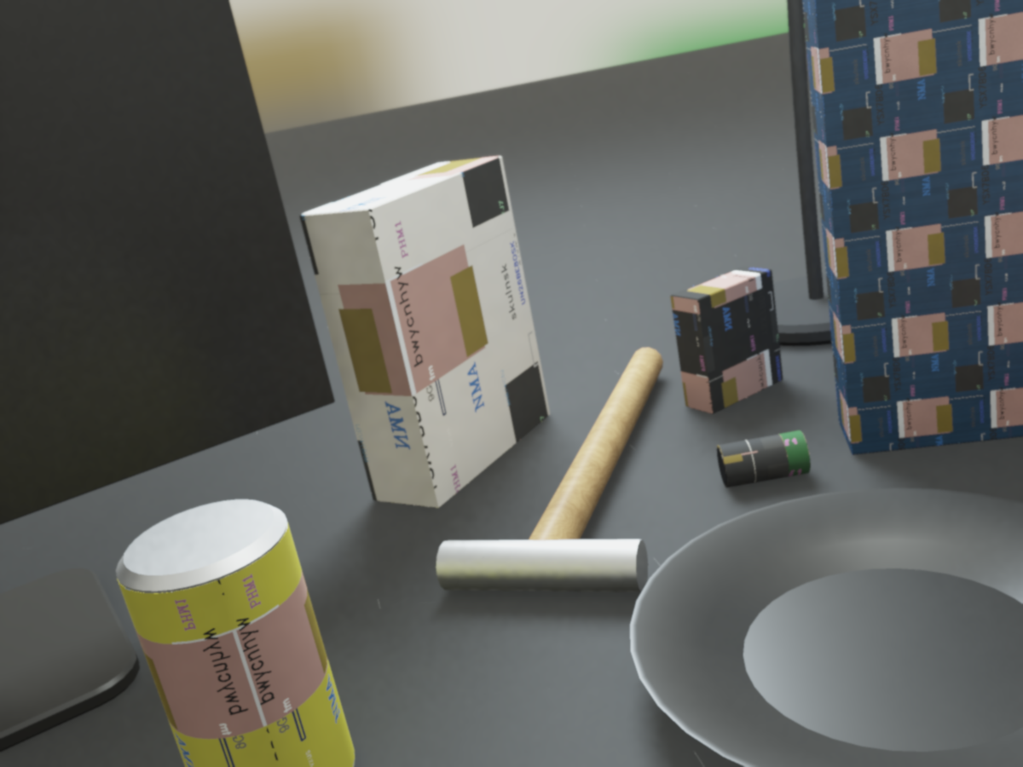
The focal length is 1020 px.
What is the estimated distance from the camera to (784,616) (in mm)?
474

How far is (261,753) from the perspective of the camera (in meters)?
0.39

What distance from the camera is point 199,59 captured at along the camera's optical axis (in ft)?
1.83

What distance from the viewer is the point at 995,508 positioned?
19.51 inches

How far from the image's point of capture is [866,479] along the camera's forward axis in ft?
1.94

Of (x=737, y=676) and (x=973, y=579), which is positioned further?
(x=973, y=579)

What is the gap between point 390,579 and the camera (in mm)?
584

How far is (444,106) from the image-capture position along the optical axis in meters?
4.30

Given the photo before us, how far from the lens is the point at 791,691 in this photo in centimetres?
42.4

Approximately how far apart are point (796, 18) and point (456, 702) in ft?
1.95

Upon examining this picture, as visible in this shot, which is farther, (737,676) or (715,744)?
(737,676)

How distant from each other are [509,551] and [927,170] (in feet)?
1.01

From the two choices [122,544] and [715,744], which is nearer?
[715,744]

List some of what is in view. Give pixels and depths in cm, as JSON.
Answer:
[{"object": "box", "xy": [727, 338], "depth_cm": 71.4}, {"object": "battery", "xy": [763, 458], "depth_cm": 59.7}]

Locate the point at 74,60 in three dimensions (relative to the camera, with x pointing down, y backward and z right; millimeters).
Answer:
(-167, -525, -226)

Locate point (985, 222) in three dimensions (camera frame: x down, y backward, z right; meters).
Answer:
(-0.089, -0.561, 0.262)

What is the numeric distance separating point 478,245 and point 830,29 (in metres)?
0.26

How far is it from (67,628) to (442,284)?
302 millimetres
